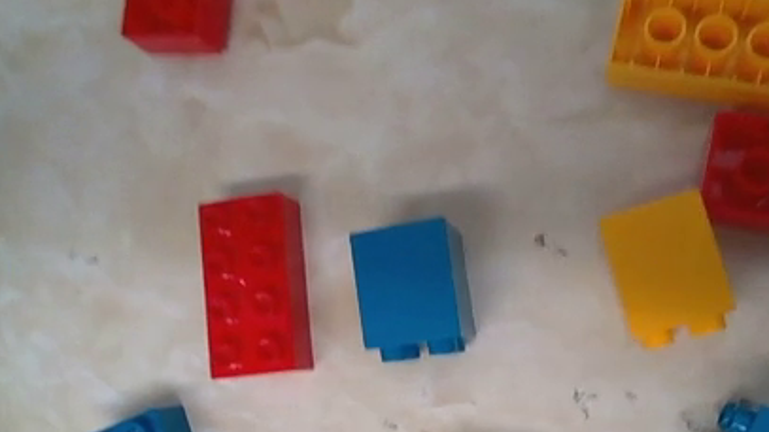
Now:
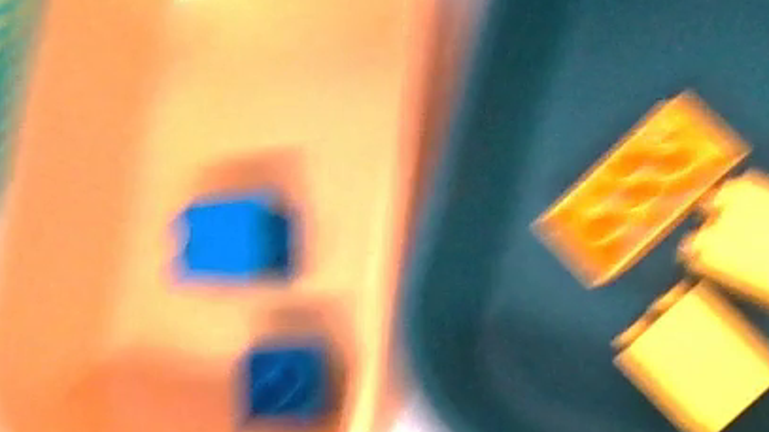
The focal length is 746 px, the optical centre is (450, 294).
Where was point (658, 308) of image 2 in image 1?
out of view
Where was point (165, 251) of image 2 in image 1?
out of view
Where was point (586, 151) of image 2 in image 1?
out of view
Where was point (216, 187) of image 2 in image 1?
out of view
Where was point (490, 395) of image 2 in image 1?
out of view
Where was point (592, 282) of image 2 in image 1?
out of view
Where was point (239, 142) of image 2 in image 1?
out of view
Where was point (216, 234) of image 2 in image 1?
out of view
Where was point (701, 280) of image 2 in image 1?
out of view
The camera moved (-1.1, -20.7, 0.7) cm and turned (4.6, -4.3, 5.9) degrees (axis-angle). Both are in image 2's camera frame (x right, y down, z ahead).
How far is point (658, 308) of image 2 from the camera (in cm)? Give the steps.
In image 1: out of view, so can't triangulate
Estimated depth ≈ 25.0 cm
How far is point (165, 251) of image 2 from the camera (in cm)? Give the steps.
In image 1: out of view, so can't triangulate
Estimated depth ≈ 33.3 cm
